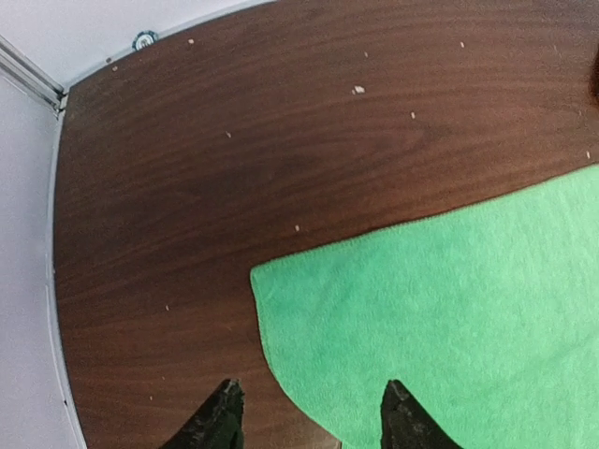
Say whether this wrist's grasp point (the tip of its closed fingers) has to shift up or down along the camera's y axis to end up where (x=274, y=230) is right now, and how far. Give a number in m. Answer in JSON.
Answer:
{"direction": "up", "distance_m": 0.056}

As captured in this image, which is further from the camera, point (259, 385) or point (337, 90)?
point (337, 90)

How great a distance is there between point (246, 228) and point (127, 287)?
0.127 m

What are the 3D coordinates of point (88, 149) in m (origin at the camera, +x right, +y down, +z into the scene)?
(-0.255, -0.099, 0.298)

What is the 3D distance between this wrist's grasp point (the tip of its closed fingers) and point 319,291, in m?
0.143

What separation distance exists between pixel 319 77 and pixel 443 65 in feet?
0.418

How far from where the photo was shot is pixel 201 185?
0.266 metres

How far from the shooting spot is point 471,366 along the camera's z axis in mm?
208

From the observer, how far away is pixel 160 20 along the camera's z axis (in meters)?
0.325

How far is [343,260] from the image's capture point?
0.238 meters

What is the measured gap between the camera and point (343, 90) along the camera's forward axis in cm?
27.1

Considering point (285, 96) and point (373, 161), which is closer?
point (373, 161)

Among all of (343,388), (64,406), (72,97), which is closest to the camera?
(343,388)

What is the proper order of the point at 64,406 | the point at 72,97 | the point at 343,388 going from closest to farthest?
the point at 343,388
the point at 64,406
the point at 72,97

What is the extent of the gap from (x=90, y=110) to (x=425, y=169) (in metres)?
0.391

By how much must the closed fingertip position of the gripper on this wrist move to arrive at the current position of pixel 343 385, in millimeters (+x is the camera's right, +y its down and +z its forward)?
(26, 61, 124)

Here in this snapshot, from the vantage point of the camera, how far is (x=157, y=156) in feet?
0.919

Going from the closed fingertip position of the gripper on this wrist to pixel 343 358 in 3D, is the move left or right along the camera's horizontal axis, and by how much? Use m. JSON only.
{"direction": "right", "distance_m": 0.026}

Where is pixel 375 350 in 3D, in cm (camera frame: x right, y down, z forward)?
(5.1, 8.7, 22.1)

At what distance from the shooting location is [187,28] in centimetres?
32.2

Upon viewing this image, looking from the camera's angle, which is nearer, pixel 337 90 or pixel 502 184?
pixel 502 184

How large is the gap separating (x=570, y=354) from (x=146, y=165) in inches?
17.14

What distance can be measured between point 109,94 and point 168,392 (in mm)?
345

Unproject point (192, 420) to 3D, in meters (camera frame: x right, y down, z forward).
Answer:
(-0.029, 0.047, 0.067)

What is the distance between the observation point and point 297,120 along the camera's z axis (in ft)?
0.884

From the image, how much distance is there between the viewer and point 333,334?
0.745ft

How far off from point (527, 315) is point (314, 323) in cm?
17.6
